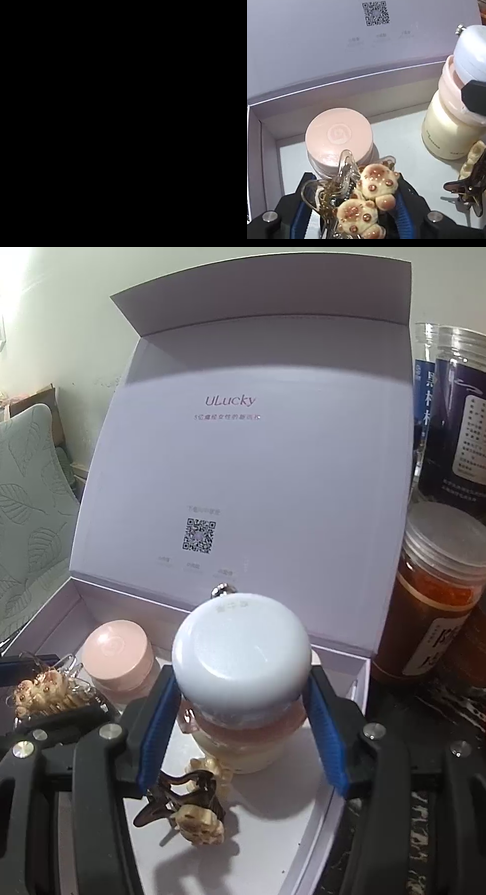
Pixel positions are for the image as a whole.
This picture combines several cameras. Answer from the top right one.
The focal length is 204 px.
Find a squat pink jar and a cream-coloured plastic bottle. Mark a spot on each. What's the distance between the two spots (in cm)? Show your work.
Squat pink jar: pixel (338, 139), depth ≈ 14.7 cm
Cream-coloured plastic bottle: pixel (445, 136), depth ≈ 14.3 cm
Gap across the image ≈ 8.0 cm
Depth gap = 14.7 - 14.3 = 0.4 cm
Straight-line distance = √(gap across the image² + depth gap²) = √(8.0² + 0.4²) = 8.0 cm
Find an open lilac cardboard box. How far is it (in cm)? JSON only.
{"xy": [253, 163], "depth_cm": 12.4}
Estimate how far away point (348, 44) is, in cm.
14.1
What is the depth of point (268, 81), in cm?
13.8
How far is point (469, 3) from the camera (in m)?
0.146
